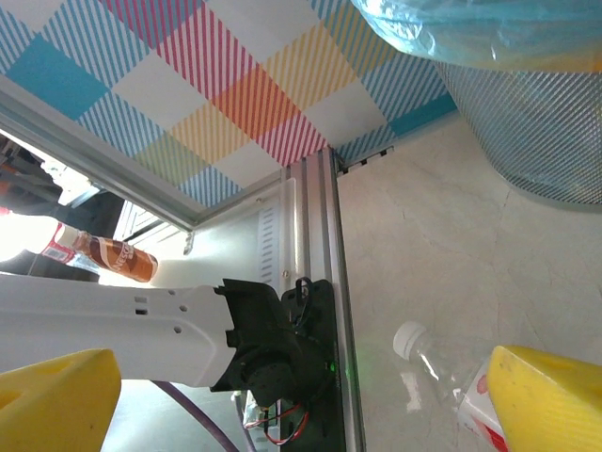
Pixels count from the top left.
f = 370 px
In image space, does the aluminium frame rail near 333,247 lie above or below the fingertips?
Above
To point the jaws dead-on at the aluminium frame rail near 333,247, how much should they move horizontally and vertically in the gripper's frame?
1.7 inches right and 5.9 inches down
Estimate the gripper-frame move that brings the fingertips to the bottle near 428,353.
4.3 inches right, 6.4 inches down and 6.6 inches forward
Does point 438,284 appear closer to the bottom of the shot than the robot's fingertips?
No
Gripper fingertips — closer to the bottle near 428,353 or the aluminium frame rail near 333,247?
The bottle
